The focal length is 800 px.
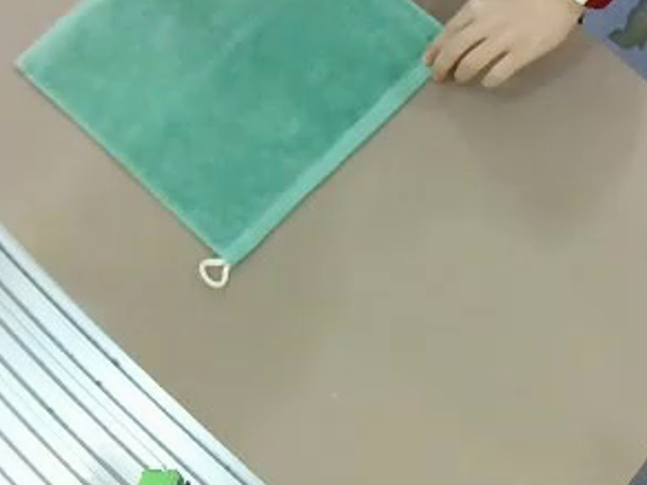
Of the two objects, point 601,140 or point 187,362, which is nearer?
point 187,362

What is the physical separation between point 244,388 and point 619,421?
0.364m

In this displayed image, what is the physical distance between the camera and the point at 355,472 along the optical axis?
2.344 ft

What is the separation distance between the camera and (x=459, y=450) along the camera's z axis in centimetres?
72.4

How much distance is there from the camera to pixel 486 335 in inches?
29.79

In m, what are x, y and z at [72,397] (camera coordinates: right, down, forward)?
(-0.283, 0.170, 0.859)

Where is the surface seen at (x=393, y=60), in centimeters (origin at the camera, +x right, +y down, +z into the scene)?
(7.2, -19.3, 83.6)

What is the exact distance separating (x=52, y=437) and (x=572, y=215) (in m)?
0.611

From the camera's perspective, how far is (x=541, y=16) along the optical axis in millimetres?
747

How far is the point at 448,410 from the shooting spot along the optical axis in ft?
2.410

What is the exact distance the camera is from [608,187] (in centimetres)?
80.8

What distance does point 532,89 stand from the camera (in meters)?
0.837

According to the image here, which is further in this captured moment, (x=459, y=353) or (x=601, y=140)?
(x=601, y=140)

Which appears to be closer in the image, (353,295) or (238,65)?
(353,295)

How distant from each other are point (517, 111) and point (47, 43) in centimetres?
51.1

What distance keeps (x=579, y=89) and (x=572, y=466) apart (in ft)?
1.323

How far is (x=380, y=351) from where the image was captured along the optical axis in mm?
748
